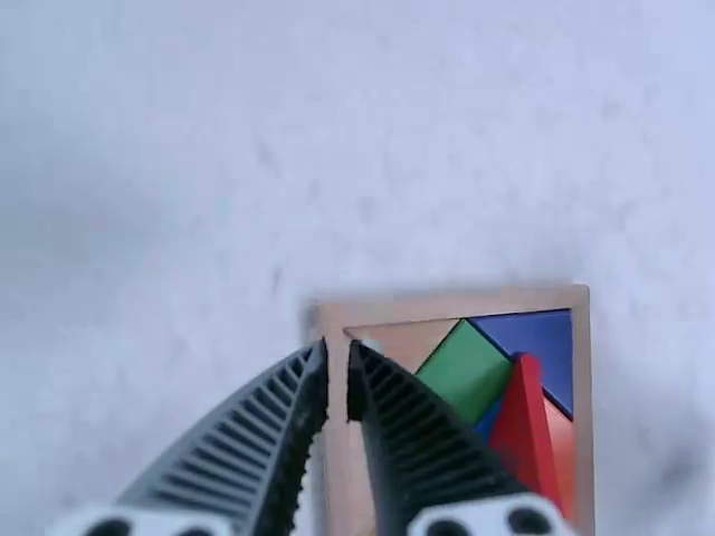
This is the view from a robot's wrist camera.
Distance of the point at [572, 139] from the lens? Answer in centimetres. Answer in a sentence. The point at [572, 139] appears at a camera distance of 22.4 centimetres.
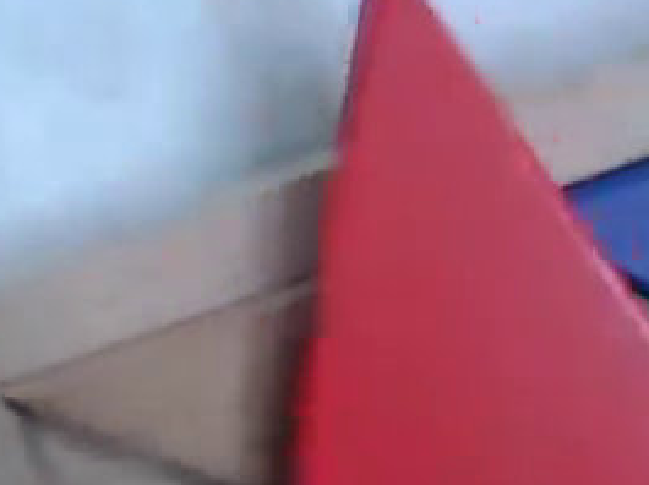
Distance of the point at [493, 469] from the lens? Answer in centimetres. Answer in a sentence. The point at [493, 469] appears at a camera distance of 11.2 centimetres.
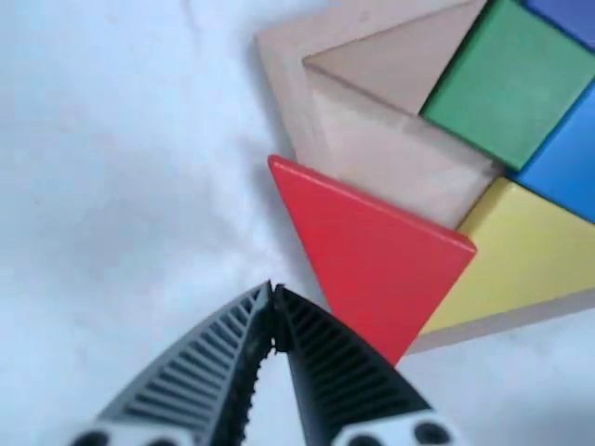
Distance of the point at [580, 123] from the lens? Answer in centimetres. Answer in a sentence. The point at [580, 123] appears at a camera distance of 12.1 centimetres.
